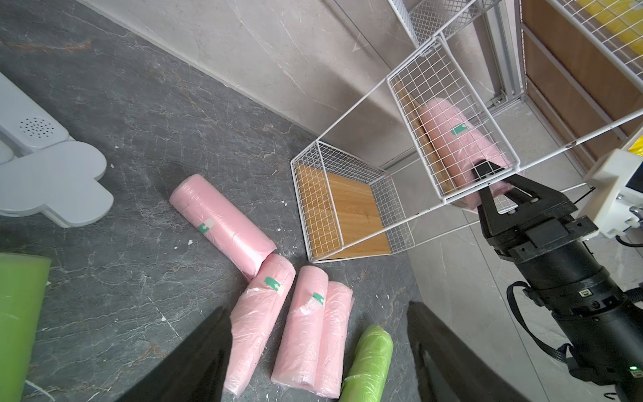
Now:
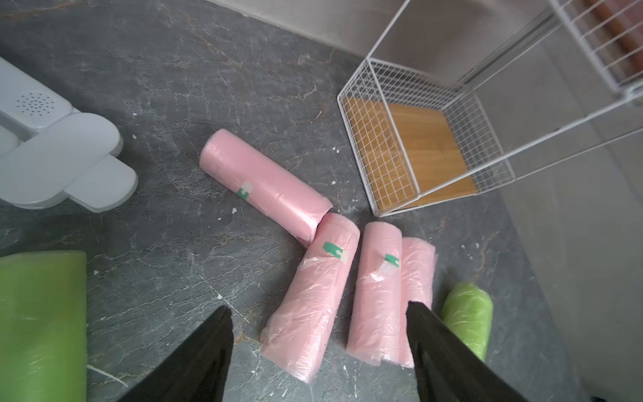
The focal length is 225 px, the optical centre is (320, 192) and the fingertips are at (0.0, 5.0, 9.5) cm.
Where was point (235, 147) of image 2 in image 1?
[205, 190]
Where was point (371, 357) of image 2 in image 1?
[292, 379]
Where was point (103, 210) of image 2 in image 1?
[73, 225]
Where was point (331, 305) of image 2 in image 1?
[265, 329]
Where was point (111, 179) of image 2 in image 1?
[90, 199]
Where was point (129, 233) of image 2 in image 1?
[89, 250]
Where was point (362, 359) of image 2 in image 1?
[284, 384]
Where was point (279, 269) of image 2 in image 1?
[222, 299]
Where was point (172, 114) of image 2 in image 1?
[150, 153]
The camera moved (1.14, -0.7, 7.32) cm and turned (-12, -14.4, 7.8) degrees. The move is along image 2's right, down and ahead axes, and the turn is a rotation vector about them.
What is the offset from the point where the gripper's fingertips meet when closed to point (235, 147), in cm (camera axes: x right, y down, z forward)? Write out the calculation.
Same point in image 1: (205, 190)
Lens distortion: small
With the camera's turn undone = (205, 190) rotated by (12, 14.4, -7.8) degrees = (266, 155)
Parallax in x = 266 - 235 = 31 px
Pixels from centre = 266 - 320 = -54 px
Depth = (focal length * move right - pixels from centre * move ahead) / parallax = (225 * 1.14 - (-54) * 7.32) / 31 = (256.5 - (-395.28)) / 31 = 651.78 / 31 = 21.0 cm
Right of the camera ~ -8.0 cm
Down from the camera ~ -3.9 cm
Offset = (right, down, depth) - fingertips = (-8.0, -3.9, 21.0) - (0.0, 5.0, 9.5) = (-8.0, -8.9, 11.5) cm
Between the fingers? no
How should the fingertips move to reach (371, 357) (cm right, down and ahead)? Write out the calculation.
Same point in image 1: (292, 379)
Lens distortion: small
With the camera's turn undone = (292, 379) rotated by (12, 14.4, -7.8) degrees = (369, 310)
Parallax in y = 310 - 357 = -47 px
Pixels from centre = 310 - 192 = 118 px
Depth = (focal length * move down - pixels from centre * move ahead) / parallax = (225 * (-0.7) - 118 * 7.32) / (-47) = (-157.5 - 863.76) / (-47) = -1021.26 / (-47) = 21.7 cm
Right of the camera ~ 4.9 cm
Down from the camera ~ 14.9 cm
Offset = (right, down, depth) - fingertips = (4.9, 14.9, 21.7) - (0.0, 5.0, 9.5) = (4.9, 9.9, 12.2) cm
Between the fingers? no
